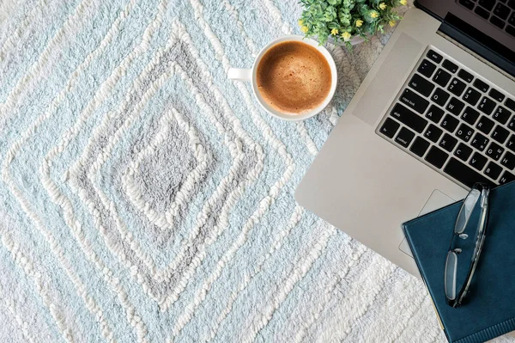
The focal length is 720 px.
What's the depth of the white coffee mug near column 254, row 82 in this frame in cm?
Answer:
79.0cm
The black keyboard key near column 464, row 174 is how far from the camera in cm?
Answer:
75.2cm
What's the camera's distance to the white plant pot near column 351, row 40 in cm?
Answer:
78.7cm
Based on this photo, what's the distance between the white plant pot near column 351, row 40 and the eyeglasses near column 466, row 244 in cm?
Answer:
24.9cm
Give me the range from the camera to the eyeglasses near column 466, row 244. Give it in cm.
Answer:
74.9cm
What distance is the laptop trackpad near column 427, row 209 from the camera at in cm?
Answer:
76.8cm
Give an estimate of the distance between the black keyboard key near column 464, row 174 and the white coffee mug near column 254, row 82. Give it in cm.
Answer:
24.4cm
